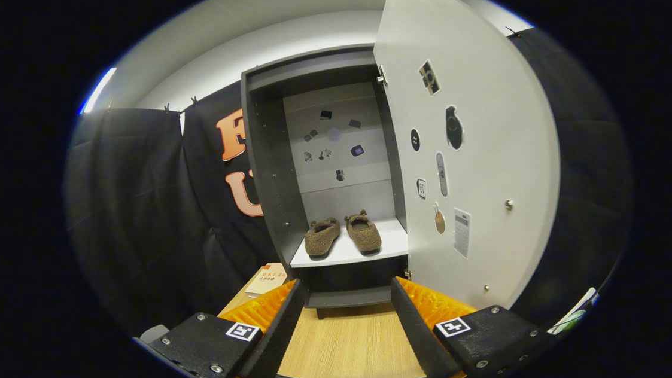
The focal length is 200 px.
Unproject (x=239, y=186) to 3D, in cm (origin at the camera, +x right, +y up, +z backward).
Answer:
(-52.4, 2.4, -97.1)

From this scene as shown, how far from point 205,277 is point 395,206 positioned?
3.806ft

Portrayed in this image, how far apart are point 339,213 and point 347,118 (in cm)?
41.3

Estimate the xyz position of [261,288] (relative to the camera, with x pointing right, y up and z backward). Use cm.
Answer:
(-29.5, -43.7, -62.9)

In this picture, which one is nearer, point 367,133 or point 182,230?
point 367,133

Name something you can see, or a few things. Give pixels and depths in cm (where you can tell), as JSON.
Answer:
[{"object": "book", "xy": [267, 280], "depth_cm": 68.8}, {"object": "white shelf", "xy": [391, 245], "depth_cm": 49.0}, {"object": "shoe cabinet door", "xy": [482, 157]}, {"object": "wooden table", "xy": [350, 348]}]

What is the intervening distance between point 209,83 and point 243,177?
889 mm

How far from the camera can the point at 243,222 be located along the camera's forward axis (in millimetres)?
1006

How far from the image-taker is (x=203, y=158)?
0.976m

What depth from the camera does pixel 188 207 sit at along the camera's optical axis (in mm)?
932

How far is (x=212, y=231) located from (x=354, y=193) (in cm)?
91.3

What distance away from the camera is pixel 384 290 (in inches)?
20.25

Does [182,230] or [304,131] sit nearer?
[304,131]

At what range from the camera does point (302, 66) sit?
1.344 ft

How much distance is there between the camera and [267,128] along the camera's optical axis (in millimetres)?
526

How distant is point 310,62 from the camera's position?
40.7 cm

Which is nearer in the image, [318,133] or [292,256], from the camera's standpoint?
[292,256]

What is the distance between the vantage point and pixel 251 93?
1.423 feet
